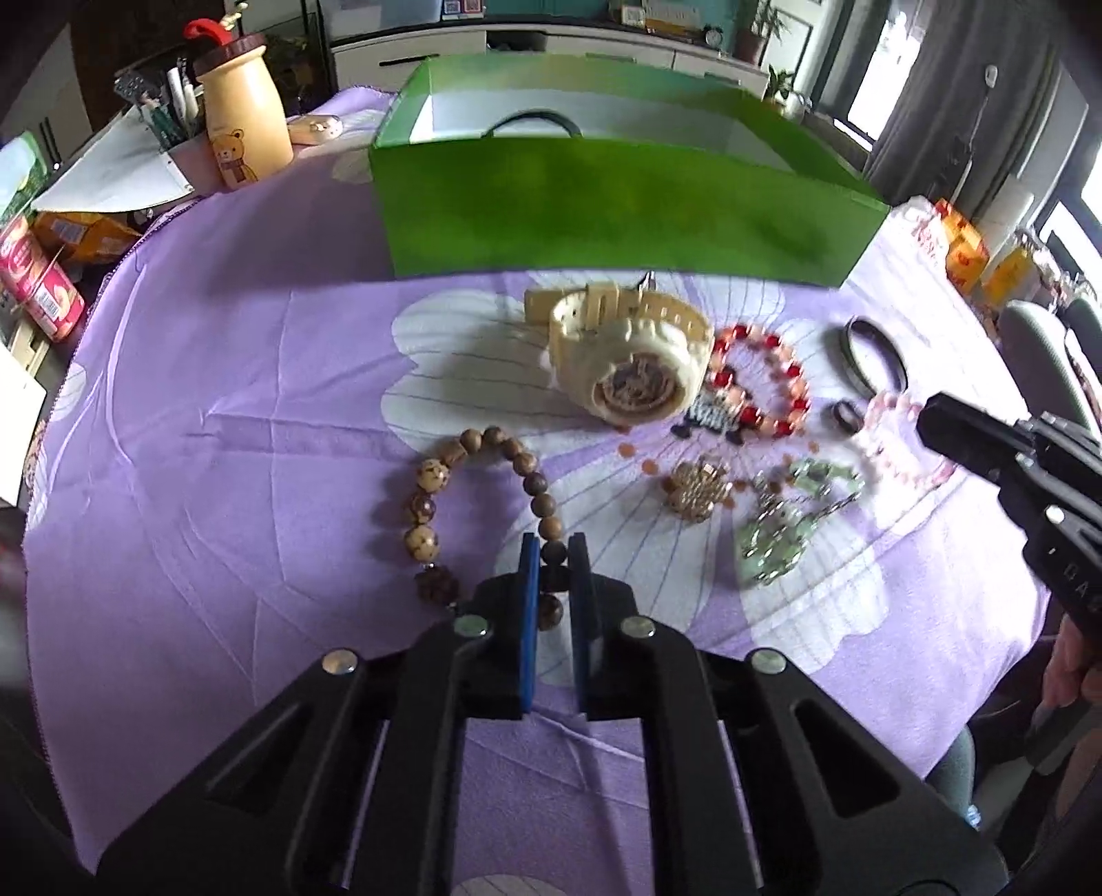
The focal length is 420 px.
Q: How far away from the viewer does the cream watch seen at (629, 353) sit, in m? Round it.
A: ~0.13 m
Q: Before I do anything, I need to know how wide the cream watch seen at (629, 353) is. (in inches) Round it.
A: ~2 in
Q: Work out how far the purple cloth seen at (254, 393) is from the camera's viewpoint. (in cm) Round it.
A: ~15 cm
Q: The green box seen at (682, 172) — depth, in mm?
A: ~152 mm
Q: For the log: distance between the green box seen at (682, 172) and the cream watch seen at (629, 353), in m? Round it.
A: ~0.10 m
